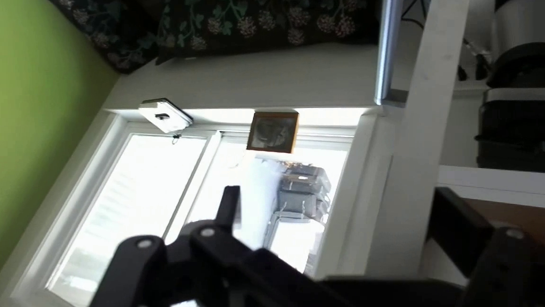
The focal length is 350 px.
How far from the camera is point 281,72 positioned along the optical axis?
1.329 metres

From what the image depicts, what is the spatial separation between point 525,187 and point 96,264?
151.6 centimetres

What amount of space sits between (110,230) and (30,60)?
2.759ft

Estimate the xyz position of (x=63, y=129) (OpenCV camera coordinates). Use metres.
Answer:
(-1.018, -0.119, 1.684)

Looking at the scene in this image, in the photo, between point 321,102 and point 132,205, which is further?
point 132,205

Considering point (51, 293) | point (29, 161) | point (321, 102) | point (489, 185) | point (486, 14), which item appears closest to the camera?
point (489, 185)

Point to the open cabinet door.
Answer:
(428, 84)

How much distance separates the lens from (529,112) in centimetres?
59.7

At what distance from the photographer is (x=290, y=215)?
1.205 m

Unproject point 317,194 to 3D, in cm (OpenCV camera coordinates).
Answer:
(15.1, 13.9, 117.0)

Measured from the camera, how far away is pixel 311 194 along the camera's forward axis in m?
1.186

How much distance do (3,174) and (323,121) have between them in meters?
1.378

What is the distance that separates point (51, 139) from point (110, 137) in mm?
261

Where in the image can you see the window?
(151, 178)

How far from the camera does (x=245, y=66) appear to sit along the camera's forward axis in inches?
57.01

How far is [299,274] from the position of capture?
3.47 inches

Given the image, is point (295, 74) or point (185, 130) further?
point (185, 130)

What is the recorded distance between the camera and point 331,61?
4.080ft

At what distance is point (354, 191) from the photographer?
95.3 centimetres
